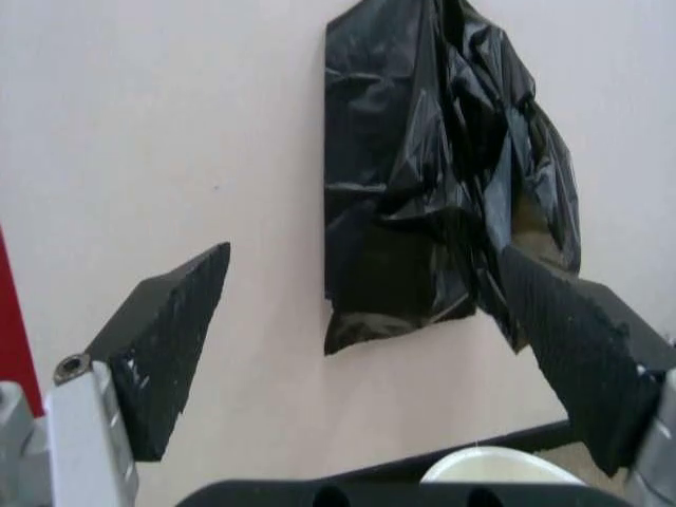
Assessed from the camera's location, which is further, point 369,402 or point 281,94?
point 369,402

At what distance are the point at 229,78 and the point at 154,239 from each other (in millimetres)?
204

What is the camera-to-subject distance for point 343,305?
51.3 cm

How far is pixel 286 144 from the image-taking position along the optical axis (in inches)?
19.97

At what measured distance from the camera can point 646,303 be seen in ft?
2.538

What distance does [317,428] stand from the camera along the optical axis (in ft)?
2.106

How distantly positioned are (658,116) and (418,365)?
1.955ft

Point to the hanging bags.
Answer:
(444, 180)

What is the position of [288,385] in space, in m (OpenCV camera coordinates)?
(-0.080, 0.171, 0.605)

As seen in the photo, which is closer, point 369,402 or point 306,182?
point 306,182

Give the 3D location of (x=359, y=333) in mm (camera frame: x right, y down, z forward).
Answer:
(41, 93, 551)

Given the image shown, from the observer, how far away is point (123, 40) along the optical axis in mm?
426

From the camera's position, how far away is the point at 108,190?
0.464 meters

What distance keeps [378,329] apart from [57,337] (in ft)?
1.557

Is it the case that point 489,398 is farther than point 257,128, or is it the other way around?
point 489,398

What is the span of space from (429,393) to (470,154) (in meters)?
0.405

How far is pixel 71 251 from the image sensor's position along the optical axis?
47.1 cm

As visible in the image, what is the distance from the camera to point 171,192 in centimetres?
48.5
